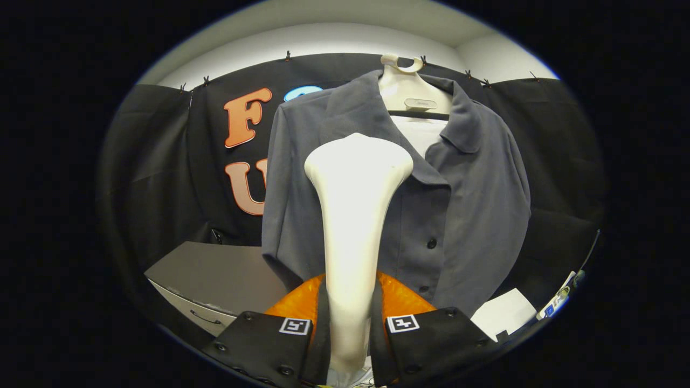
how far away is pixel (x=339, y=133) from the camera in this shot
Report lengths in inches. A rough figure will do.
8 inches

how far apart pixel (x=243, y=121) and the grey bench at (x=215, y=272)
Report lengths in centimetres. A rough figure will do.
82 centimetres

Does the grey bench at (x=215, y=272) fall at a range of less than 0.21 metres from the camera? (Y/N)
N

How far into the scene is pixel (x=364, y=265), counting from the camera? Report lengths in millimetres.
107 millimetres

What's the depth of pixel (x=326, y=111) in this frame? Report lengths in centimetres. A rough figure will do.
20 centimetres

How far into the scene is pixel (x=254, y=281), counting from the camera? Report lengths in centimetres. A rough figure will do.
33 centimetres

